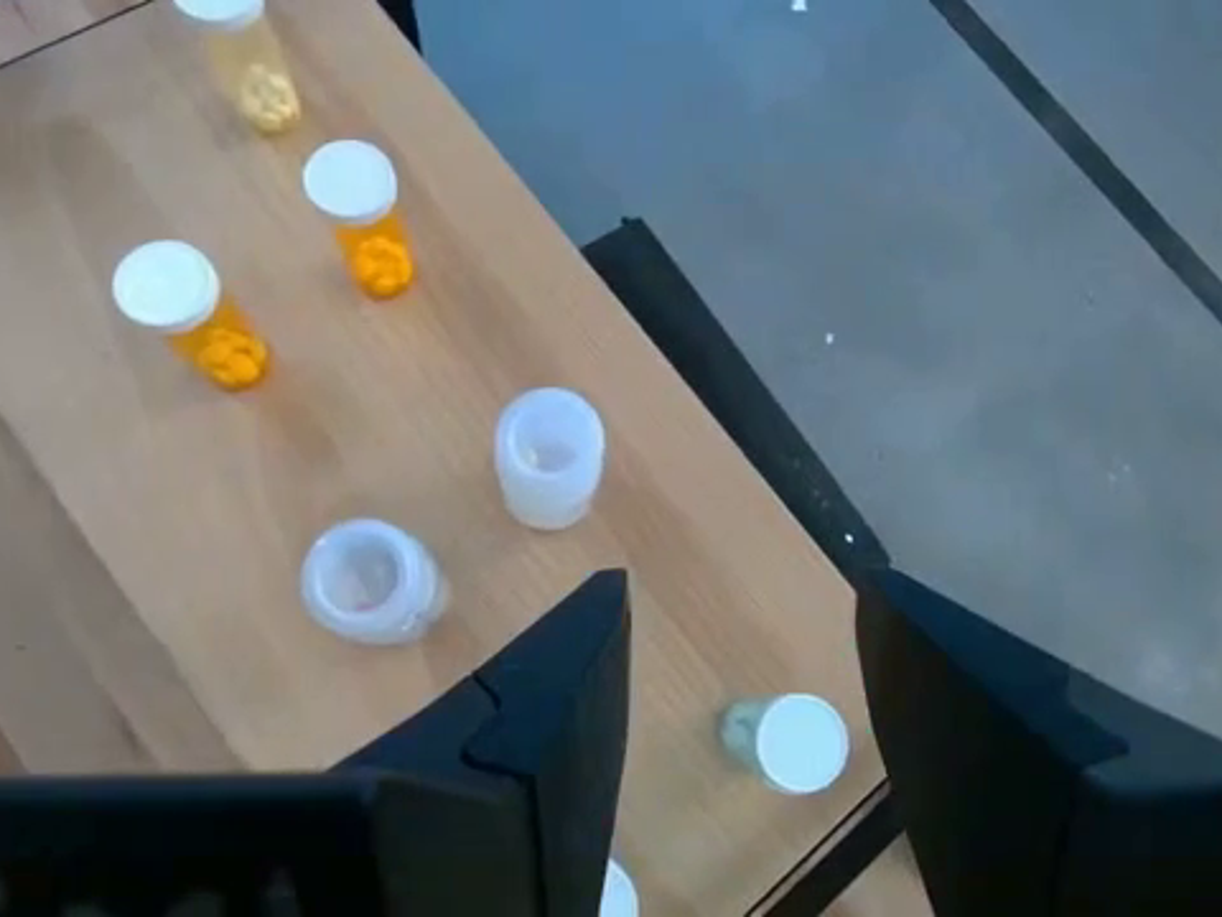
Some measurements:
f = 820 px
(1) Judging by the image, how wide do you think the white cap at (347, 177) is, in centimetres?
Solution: The white cap at (347, 177): about 2.7 cm.
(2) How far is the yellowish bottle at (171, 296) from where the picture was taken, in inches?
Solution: Maybe 9.1 in.
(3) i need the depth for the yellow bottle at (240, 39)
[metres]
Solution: Around 0.269 m.
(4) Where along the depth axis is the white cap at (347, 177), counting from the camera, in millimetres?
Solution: Roughly 249 mm from the viewpoint.
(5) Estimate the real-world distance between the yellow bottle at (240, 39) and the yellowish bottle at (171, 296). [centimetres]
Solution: Roughly 10.0 cm.
